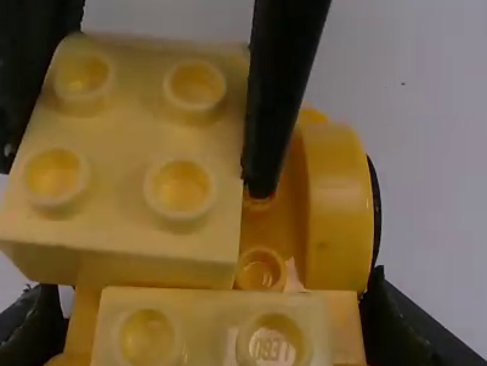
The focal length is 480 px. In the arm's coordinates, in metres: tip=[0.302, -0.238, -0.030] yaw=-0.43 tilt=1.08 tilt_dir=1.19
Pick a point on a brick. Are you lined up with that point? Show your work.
Brick: at (132, 159)
Spot straight below the gripper: (204, 310)
Error right in the picture ≈ -0.006 m
Error up in the picture ≈ 0.010 m
Picture right, in the arm's axes = (cos(yaw), sin(yaw)) = (cos(-0.43), sin(-0.43)) = (0.909, -0.417)
Picture up, in the arm's axes = (-sin(yaw), cos(yaw)) = (0.417, 0.909)
Move = error right × picture right + error up × picture up = -0.006 × (0.909, -0.417) + 0.010 × (0.417, 0.909) = (-0.001, 0.012) m
New position = tip + move = (0.302, -0.238) + (-0.001, 0.012) = (0.301, -0.226) m
Distance to move = √((-0.001)² + 0.012²) = 0.012 m
Lined up (within 0.02 m)? 0.012 < 0.02, so yes
